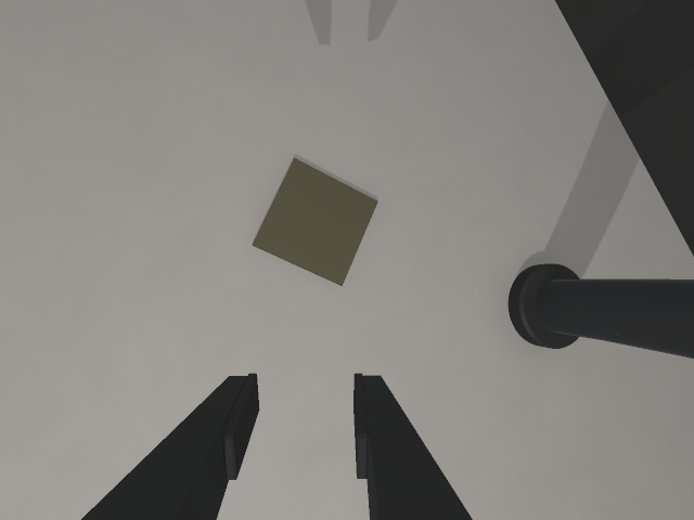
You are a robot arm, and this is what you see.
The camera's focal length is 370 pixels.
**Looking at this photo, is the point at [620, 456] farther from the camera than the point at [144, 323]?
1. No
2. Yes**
2

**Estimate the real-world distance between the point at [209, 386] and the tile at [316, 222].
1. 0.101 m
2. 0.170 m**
2

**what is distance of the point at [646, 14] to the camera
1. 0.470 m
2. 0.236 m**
1

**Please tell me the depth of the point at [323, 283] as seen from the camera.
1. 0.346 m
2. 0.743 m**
1

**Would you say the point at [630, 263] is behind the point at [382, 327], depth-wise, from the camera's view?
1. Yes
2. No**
1

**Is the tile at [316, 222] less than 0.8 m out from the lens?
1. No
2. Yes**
2

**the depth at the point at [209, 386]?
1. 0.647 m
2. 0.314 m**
2

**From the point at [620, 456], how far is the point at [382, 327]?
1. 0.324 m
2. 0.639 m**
1

